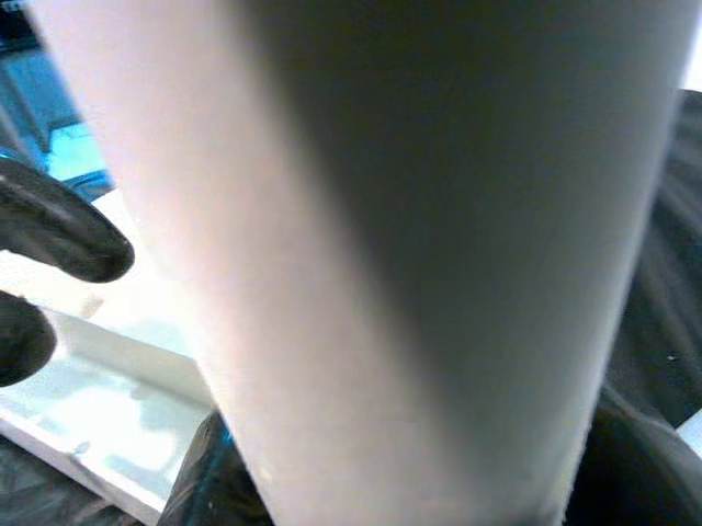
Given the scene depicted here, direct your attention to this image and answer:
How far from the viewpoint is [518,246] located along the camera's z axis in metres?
0.05

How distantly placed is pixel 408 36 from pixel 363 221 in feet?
0.06

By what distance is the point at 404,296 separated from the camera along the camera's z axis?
0.155 feet

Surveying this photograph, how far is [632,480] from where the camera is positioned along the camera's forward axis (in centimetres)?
6.0

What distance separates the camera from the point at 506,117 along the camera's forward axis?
4.2cm

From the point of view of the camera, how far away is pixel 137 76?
4.4 centimetres

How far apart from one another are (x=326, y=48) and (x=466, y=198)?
19 millimetres

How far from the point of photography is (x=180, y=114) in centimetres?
4.3

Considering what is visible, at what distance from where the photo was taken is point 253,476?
0.209ft

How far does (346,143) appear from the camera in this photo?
42 millimetres

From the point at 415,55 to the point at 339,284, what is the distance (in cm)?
2.3

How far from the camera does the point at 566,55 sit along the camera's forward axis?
41 millimetres

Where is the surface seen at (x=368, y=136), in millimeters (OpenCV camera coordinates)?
(2, -11, 41)

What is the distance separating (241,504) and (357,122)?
2.10 inches

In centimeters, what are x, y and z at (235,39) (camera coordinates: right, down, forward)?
(-1.0, -1.9, 3.9)

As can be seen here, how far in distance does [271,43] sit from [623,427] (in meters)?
0.07

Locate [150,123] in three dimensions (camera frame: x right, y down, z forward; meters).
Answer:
(-0.021, -0.014, 0.046)

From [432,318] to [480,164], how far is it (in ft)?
0.06
